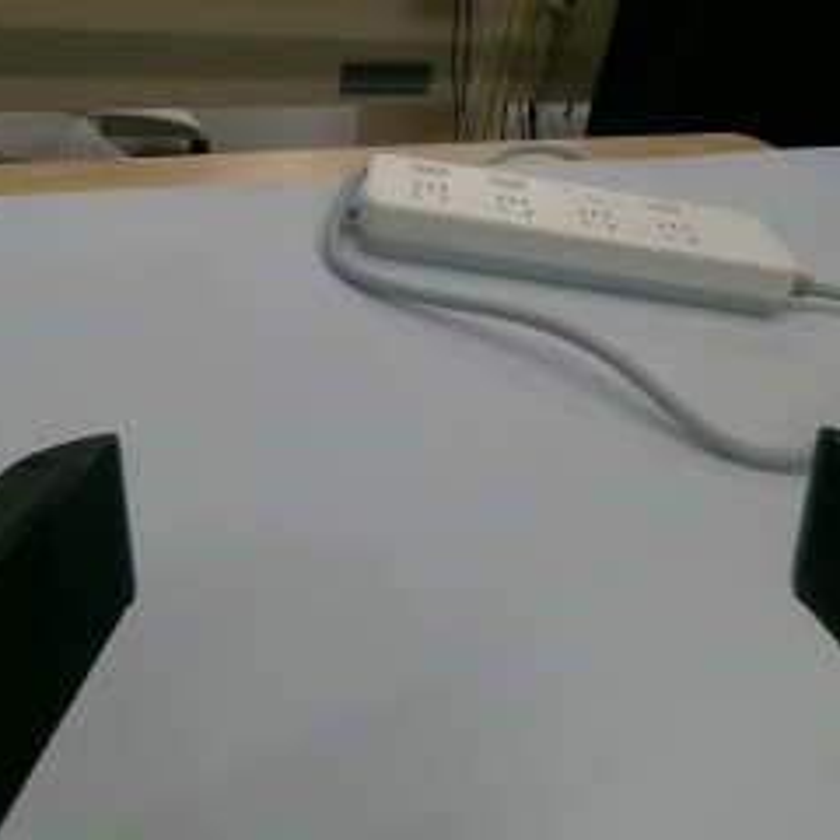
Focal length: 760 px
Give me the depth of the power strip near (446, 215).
Around 36.1 cm
